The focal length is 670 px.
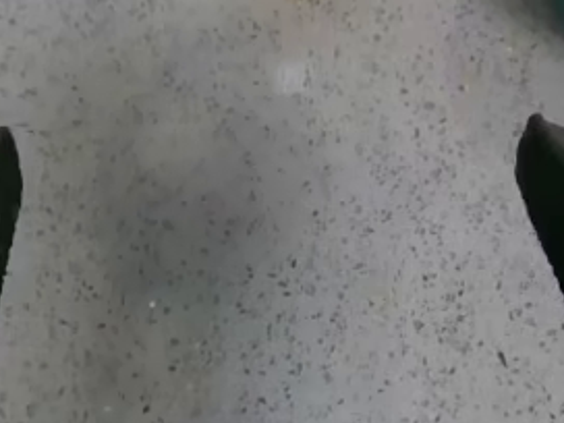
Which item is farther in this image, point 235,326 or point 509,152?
point 509,152

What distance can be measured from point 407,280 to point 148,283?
0.383 ft

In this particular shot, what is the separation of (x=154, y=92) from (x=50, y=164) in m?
0.061

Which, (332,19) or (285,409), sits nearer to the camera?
(285,409)

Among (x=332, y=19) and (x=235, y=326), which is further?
(x=332, y=19)

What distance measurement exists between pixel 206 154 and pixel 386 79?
0.097 metres

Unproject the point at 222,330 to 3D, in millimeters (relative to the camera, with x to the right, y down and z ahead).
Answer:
(-27, 52, 299)

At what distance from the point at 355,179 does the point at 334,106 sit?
38 millimetres

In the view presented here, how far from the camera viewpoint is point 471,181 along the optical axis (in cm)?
32.4

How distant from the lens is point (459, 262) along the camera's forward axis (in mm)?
314

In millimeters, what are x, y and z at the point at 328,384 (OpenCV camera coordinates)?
(19, 74, 297)

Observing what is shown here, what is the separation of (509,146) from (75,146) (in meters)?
0.208

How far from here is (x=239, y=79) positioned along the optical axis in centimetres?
32.8

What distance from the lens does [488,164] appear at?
0.326 m

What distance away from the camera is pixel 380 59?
0.336 m

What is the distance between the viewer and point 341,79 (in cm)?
33.2

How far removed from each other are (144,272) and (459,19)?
0.202m

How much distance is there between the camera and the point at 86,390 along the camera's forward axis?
0.289 m

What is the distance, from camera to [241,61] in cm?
33.1

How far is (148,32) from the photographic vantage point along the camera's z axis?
0.331 m

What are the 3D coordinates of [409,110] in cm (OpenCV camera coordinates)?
(6.1, -4.9, 33.0)
